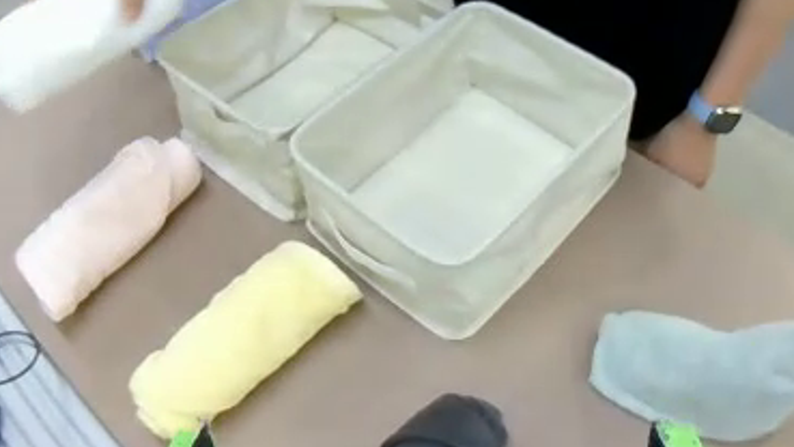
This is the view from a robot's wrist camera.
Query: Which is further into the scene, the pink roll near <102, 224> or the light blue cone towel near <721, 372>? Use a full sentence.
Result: Between the pink roll near <102, 224> and the light blue cone towel near <721, 372>, the one lying at greater depth is the pink roll.
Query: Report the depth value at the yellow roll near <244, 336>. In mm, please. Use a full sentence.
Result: Measured from the camera, the yellow roll near <244, 336> is 665 mm away.
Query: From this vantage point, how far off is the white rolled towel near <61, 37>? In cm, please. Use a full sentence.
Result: The distance from the camera to the white rolled towel near <61, 37> is 63.8 cm.
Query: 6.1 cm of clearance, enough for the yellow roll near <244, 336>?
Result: Nope.
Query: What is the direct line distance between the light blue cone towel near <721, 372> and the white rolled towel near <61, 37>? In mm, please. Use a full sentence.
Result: distance from the light blue cone towel near <721, 372> to the white rolled towel near <61, 37> is roughly 634 mm
